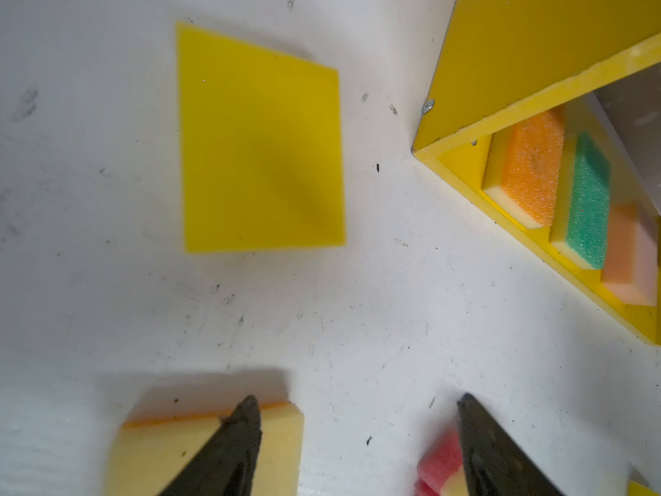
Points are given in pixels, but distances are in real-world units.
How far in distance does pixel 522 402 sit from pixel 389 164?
0.233 m

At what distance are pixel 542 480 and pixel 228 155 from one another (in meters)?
0.136

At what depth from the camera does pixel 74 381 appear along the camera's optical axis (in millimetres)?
119

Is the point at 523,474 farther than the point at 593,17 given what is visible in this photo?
No

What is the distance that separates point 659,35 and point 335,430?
213mm

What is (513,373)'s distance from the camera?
0.790 feet

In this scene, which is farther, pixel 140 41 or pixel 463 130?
pixel 463 130

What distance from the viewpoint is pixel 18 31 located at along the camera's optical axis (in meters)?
0.116

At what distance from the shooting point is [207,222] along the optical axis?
11.8 cm

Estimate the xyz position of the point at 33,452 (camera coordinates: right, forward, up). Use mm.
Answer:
(-104, 113, -68)

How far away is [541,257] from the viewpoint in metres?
0.266

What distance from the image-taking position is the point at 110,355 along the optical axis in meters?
0.123

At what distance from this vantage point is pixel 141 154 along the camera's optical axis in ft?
0.430

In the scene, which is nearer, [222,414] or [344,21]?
[222,414]

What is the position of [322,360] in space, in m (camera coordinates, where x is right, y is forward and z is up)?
(-0.004, 0.162, -0.059)

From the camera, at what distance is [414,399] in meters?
0.190

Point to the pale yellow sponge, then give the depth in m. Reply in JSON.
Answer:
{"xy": [141, 454], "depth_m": 0.109}

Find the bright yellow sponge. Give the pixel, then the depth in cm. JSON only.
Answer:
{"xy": [260, 145], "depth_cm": 12.7}

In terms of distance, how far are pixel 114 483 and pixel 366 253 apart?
0.140m
